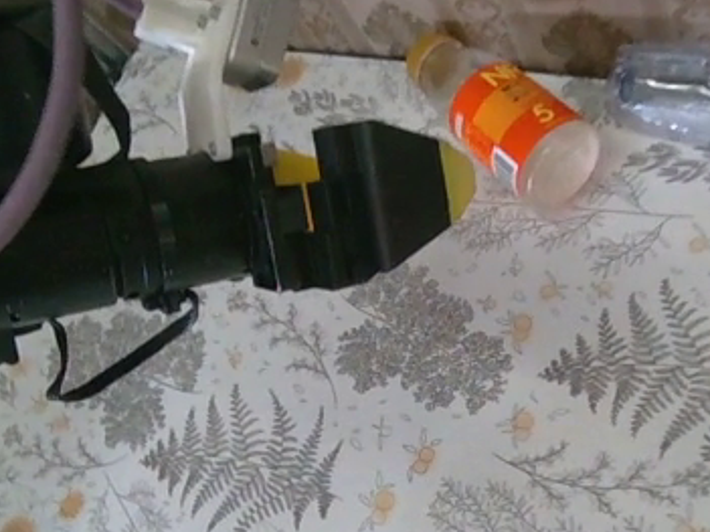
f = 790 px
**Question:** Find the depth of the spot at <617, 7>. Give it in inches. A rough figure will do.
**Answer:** About 18 in.

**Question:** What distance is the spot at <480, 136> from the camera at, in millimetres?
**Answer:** About 472 mm.

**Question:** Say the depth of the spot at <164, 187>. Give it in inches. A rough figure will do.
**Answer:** About 13 in.

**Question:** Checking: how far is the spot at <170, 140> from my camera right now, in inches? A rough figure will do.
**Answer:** About 27 in.

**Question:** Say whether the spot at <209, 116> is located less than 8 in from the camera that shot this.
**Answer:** Nope.

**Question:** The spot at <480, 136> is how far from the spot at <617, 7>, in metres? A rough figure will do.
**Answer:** About 0.11 m.

